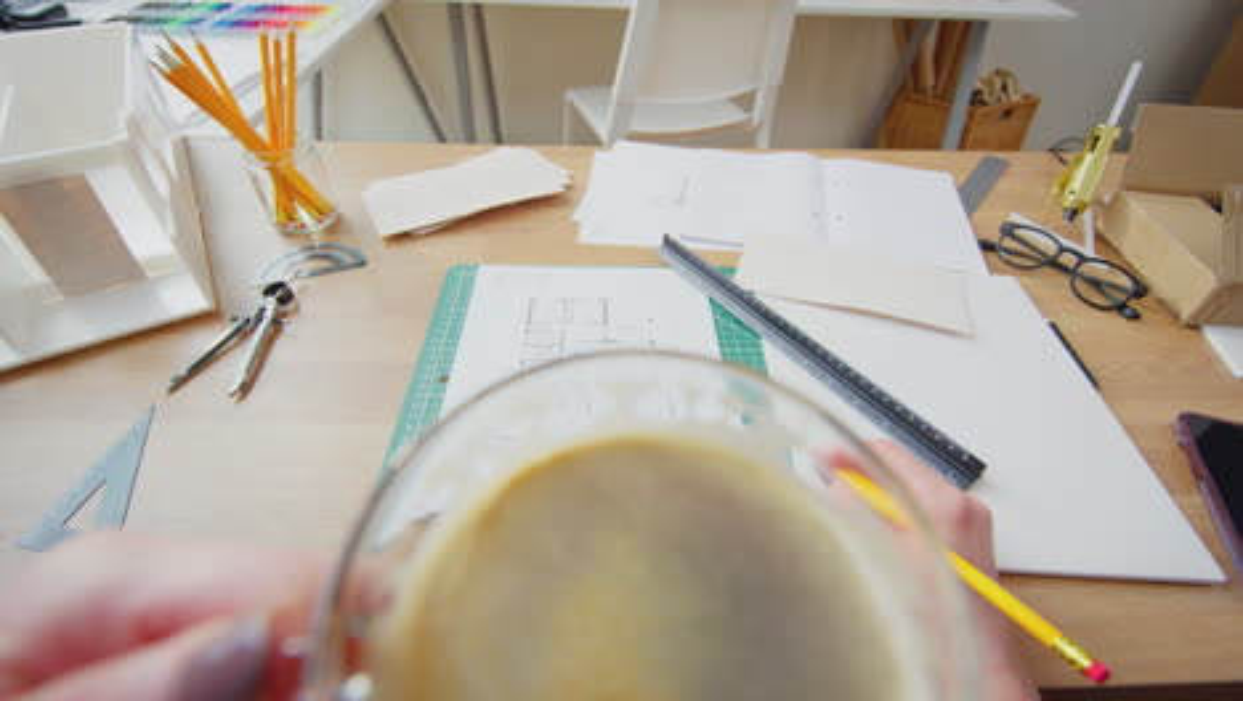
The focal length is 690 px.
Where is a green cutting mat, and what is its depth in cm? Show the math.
Pixel: (452, 333)
Edge pixels: (415, 365), (755, 333)
Size in the image = sqrt((755 - 415)^2 + (365 - 333)^2) = 342 px
True size ≈ 26.3 cm
Distance = focal length * true size / size in the image = 690 * 26.3 / 342 = 53.1 cm
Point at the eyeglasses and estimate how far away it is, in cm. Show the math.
Pixel: (1082, 269)
Edge pixels: (981, 242), (1138, 298)
Size in the image = sqrt((1138 - 981)^2 + (298 - 242)^2) = 167 px
True size ≈ 15.3 cm
Distance = focal length * true size / size in the image = 690 * 15.3 / 167 = 63.2 cm
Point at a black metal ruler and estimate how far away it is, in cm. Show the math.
Pixel: (829, 370)
Edge pixels: (662, 245), (976, 479)
Size in the image = sqrt((976 - 662)^2 + (479 - 245)^2) = 392 px
True size ≈ 28.1 cm
Distance = focal length * true size / size in the image = 690 * 28.1 / 392 = 49.5 cm
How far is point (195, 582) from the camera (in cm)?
25.4
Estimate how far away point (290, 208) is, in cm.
63.0
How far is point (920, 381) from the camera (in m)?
0.517
